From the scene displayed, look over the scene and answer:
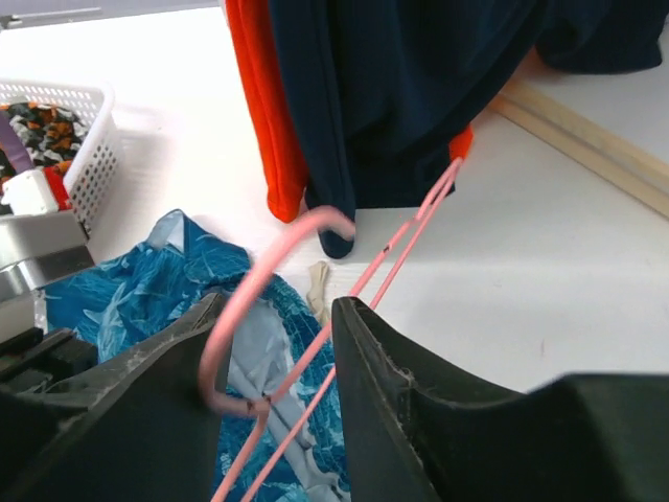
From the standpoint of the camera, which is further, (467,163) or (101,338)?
(467,163)

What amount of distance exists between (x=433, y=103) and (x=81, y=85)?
1.277 ft

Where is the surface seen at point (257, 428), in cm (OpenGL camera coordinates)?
(-6.3, -14.4, -36.2)

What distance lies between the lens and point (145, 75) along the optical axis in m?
0.621

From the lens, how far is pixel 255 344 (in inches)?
17.35

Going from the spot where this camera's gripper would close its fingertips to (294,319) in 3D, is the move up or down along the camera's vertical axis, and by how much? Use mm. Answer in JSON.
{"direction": "down", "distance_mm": 46}

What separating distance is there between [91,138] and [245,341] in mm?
264

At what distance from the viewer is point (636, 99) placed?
1.671ft

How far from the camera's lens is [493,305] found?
17.18 inches

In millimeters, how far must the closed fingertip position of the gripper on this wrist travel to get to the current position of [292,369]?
275

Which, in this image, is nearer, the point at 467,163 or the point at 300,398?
the point at 300,398

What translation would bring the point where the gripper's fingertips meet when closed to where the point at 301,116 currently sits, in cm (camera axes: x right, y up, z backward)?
(-0.5, 10.9, -15.9)

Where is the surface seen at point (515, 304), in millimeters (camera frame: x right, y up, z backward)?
(166, -50, -434)

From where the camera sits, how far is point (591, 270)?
1.443ft

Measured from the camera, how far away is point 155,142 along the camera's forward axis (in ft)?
1.862

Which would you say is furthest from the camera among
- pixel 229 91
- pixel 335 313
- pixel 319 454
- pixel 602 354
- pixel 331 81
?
pixel 229 91

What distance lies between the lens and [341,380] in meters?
0.128

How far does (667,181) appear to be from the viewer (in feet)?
1.404

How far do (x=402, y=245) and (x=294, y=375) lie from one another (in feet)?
0.577

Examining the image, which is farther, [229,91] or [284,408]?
[229,91]

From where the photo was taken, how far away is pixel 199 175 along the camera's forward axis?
21.15 inches

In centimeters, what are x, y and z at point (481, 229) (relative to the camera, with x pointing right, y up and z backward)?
(14.6, 2.2, -46.9)

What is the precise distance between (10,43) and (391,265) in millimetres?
733

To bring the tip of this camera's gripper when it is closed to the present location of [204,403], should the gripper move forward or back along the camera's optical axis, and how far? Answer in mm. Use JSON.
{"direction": "back", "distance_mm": 46}

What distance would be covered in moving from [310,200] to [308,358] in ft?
0.487

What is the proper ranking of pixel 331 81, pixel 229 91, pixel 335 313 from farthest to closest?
pixel 229 91
pixel 331 81
pixel 335 313

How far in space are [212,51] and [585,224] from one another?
0.515m
